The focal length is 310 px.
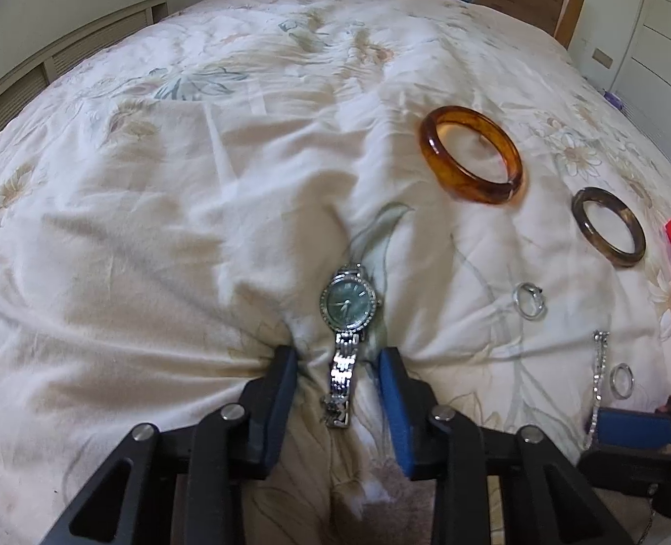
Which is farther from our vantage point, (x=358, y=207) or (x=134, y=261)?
(x=358, y=207)

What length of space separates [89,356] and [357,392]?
3.60 inches

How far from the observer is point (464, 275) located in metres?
0.127

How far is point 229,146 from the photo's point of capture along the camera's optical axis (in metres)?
0.139

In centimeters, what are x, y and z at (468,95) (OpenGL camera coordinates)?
(10.9, 14.8, -20.4)

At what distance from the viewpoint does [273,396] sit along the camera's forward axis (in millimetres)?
77

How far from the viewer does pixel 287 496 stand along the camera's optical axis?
72 millimetres

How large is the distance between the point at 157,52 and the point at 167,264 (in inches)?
18.64

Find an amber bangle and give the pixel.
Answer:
(470, 161)

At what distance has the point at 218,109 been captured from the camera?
0.158 meters

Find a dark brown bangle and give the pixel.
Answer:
(608, 226)

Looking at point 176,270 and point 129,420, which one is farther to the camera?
point 176,270

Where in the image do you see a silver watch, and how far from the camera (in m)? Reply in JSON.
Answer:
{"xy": [347, 309], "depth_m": 0.102}

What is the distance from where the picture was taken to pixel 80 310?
0.274 feet

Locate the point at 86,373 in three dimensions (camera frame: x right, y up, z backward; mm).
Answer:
(-82, -33, -71)

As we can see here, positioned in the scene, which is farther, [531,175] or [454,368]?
[531,175]

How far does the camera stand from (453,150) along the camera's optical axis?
6.56 inches

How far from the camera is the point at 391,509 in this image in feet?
0.235

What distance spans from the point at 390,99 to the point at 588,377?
192 mm

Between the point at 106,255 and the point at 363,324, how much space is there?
10.4 centimetres
